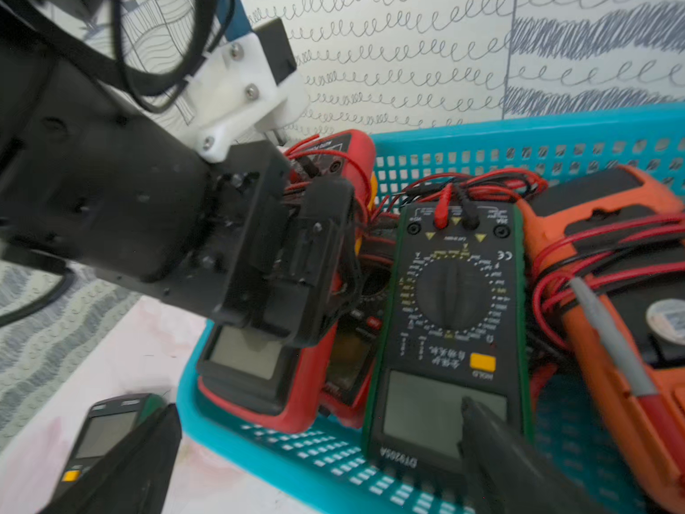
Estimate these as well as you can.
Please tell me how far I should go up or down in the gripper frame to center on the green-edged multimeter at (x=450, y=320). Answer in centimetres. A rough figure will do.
Down: 3 centimetres.
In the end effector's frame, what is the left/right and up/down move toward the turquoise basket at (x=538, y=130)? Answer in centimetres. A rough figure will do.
Right: 16 centimetres, then up: 6 centimetres.
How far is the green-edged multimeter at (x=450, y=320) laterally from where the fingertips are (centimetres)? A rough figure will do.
Right: 8 centimetres.
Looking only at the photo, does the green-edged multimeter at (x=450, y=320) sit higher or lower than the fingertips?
Higher.
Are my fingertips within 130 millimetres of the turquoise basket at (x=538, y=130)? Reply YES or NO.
NO.
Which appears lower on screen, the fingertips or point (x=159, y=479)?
Point (x=159, y=479).
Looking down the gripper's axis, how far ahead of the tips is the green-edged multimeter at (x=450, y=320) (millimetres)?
~82 millimetres.
